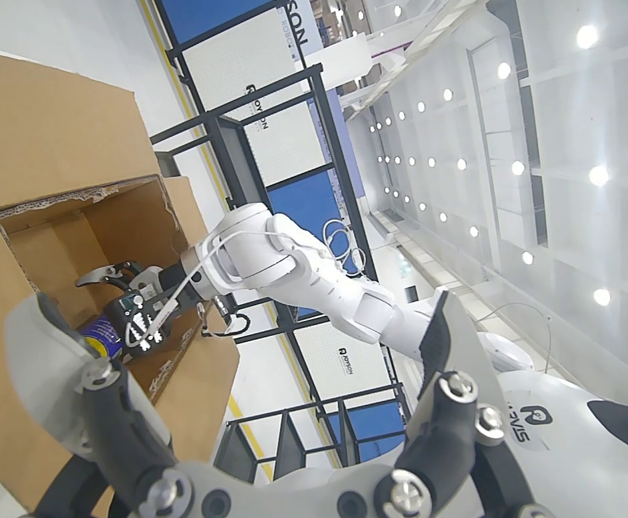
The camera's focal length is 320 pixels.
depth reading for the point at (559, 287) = 482 centimetres.
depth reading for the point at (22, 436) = 16 centimetres.
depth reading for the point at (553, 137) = 429 centimetres.
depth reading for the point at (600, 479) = 32 centimetres.
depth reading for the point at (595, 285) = 437 centimetres.
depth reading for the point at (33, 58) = 128 centimetres.
